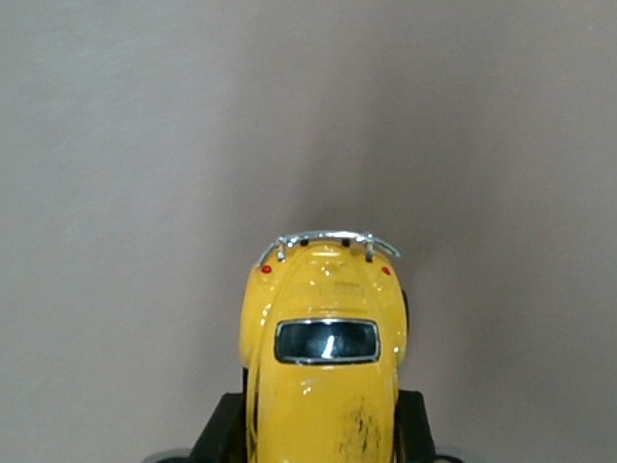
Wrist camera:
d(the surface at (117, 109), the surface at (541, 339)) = 9.3 inches
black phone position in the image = no black phone visible
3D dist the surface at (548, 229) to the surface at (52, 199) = 9.2 inches
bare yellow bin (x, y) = no bare yellow bin visible
